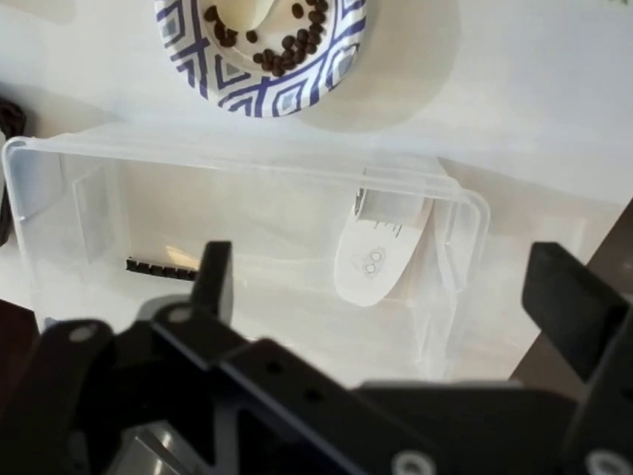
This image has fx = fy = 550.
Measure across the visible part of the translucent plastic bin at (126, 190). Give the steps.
Actual size ≈ 33.3 cm
Opposite edges: (16, 223), (467, 281)
Apparent size = √((467 − 16)² + (281 − 223)²) = 455 px
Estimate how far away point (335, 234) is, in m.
0.50
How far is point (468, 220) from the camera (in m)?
0.35
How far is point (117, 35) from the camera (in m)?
0.46
